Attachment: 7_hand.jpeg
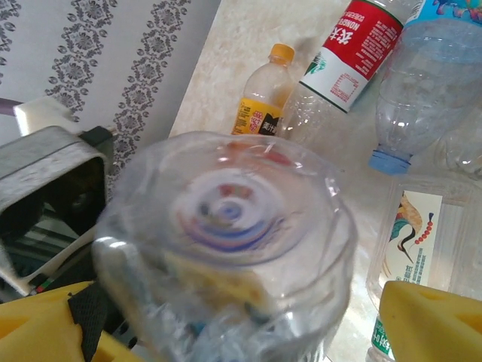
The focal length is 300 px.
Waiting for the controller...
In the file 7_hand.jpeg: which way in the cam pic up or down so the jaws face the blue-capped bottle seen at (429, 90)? up
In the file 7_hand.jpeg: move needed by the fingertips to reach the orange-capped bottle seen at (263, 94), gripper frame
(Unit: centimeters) 2.9 cm right / 1.2 cm up / 31.2 cm forward
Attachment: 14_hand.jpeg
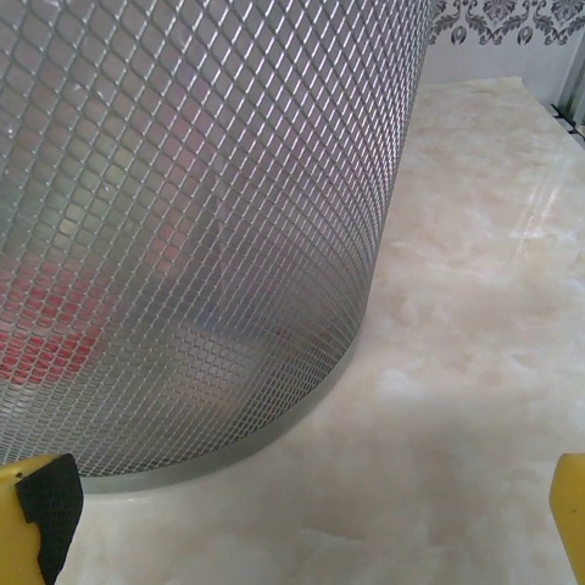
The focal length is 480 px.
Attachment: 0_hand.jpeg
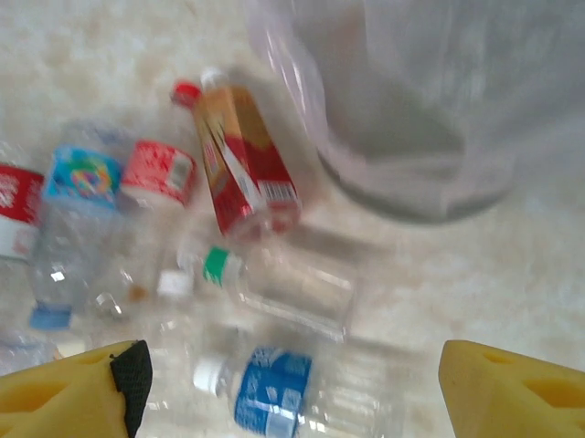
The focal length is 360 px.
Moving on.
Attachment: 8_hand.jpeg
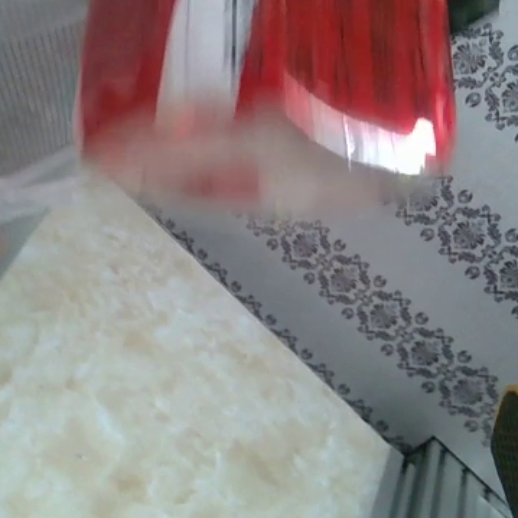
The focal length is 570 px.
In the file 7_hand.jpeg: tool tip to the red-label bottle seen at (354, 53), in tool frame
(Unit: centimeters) 10.6 cm right / 6.3 cm up / 23.1 cm forward
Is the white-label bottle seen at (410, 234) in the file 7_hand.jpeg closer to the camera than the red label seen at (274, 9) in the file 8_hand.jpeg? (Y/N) N
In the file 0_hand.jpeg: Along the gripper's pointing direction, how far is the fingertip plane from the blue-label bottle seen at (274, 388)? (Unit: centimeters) 11.1 cm
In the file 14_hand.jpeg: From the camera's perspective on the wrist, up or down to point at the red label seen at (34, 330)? up
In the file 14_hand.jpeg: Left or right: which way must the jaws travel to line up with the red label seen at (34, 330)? left
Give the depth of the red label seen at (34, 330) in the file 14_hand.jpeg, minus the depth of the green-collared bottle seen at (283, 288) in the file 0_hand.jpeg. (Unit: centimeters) -23.5 cm
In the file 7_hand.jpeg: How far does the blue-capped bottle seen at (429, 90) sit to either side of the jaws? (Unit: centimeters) 14.8 cm right
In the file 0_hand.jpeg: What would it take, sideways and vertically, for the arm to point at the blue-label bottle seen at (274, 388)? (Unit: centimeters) 1.3 cm left / 14.6 cm down
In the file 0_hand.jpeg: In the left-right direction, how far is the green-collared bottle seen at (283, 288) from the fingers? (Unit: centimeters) 0.9 cm left
